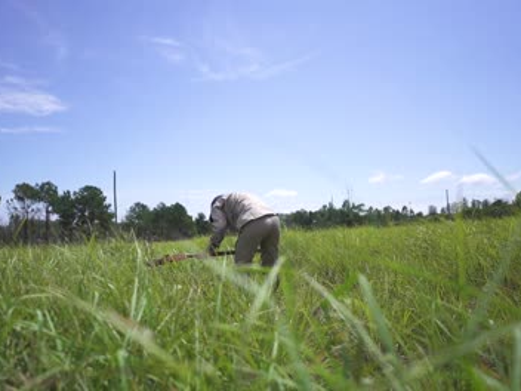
Could you estimate how far the digging tool @ column 185, row 256 is from the camera?
around 473 centimetres
